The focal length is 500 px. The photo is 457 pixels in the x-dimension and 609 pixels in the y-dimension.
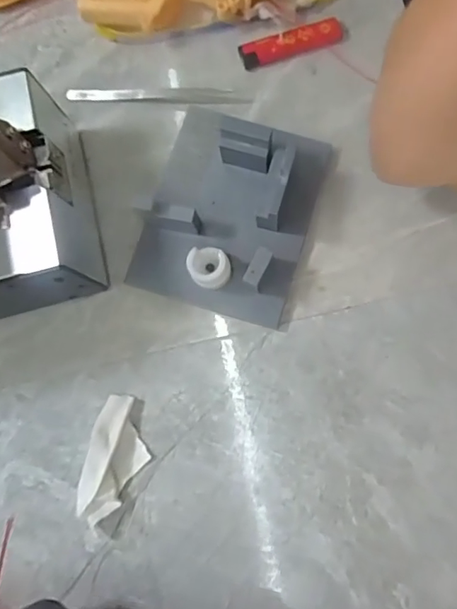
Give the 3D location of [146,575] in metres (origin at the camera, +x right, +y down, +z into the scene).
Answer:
(-0.048, 0.162, 0.328)

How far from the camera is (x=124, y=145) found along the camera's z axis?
36.9 centimetres

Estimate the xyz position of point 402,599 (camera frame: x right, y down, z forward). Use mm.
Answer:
(105, 175, 312)

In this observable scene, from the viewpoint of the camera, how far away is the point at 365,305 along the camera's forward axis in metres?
0.34

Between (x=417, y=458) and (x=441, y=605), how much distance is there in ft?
0.27

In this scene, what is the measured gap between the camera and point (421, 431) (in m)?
0.32

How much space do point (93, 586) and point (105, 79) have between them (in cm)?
34.5

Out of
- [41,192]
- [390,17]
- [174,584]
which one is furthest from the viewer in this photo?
[390,17]

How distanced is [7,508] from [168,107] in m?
0.29

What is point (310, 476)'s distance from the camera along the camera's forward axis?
0.33 m

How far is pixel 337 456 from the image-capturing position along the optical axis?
32.6 cm

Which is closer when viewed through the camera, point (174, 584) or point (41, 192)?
point (41, 192)

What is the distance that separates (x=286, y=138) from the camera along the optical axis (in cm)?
34.2

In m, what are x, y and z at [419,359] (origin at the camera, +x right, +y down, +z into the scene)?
(0.128, 0.035, 0.328)

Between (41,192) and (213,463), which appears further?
(213,463)

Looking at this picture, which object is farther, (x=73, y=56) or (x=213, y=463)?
(x=73, y=56)

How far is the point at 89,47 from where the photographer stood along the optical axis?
1.255 feet

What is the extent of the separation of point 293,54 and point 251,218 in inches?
5.40

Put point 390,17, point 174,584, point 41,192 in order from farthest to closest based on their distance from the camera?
point 390,17 > point 174,584 > point 41,192

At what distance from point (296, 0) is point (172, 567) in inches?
16.02

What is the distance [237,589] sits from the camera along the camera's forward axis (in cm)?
32.1

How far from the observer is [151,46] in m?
0.37

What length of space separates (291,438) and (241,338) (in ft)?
0.24
